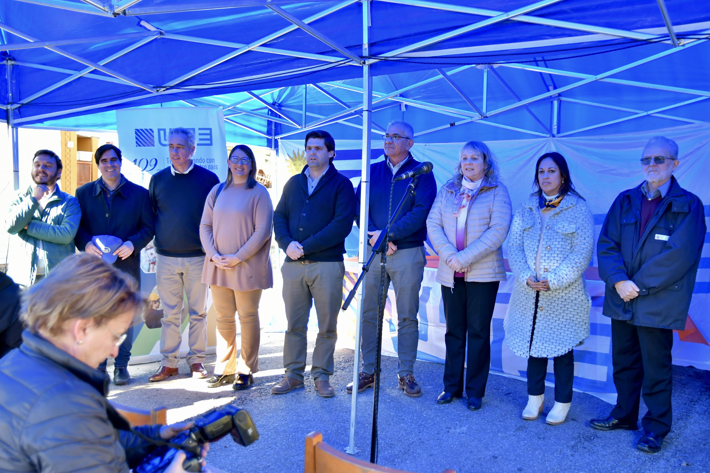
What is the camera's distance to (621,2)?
2748 mm

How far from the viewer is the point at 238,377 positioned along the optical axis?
13.8 ft

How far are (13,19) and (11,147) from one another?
4.39 ft

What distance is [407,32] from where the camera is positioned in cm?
321

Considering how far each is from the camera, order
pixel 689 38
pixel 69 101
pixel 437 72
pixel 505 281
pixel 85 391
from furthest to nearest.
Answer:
pixel 437 72
pixel 69 101
pixel 505 281
pixel 689 38
pixel 85 391

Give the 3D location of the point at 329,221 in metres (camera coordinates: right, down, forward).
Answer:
(-0.19, -0.12, 4.01)

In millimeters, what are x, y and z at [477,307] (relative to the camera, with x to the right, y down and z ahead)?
(843, 490, 3711)

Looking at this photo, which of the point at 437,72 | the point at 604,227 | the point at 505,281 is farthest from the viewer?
the point at 437,72

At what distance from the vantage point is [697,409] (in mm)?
3799

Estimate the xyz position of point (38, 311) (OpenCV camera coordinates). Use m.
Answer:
(-0.72, 0.17, 1.22)

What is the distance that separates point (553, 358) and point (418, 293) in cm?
104

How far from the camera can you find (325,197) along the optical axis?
400cm

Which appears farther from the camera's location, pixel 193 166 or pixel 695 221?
pixel 193 166

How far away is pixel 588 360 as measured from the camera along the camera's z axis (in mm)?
4279

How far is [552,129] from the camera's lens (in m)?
6.25

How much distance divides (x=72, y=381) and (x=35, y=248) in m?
3.41

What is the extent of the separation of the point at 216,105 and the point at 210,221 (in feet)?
8.94

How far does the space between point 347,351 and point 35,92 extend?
3827 mm

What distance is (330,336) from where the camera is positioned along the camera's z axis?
159 inches

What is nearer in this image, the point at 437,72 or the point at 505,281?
the point at 505,281

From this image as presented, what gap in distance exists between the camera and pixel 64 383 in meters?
1.15

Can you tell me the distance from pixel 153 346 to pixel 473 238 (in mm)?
3147
